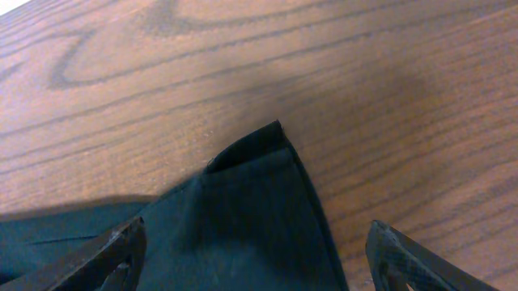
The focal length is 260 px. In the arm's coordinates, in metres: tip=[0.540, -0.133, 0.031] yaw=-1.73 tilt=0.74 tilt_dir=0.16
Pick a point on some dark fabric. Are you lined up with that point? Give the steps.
Dark fabric: pixel (238, 234)
Going straight down, the gripper lands at: (276, 234)
Offset right in the picture ≈ -0.020 m
Offset up in the picture ≈ 0.000 m
Picture right, in the arm's axes = (cos(yaw), sin(yaw)) = (cos(-1.73), sin(-1.73)) = (-0.159, -0.987)
Picture up, in the arm's axes = (-sin(yaw), cos(yaw)) = (0.987, -0.159)
Move = offset right * picture right + offset up * picture up = -0.020 * (-0.159, -0.987) + 0.000 * (0.987, -0.159) = (0.003, 0.020) m
Goal = tip + move = (0.540, -0.133) + (0.003, 0.020) = (0.543, -0.113) m
Length of the move = sqrt(0.003^2 + 0.020^2) = 0.02022 m
Lined up (within 0.02 m)? 0.02022 >= 0.02, so no
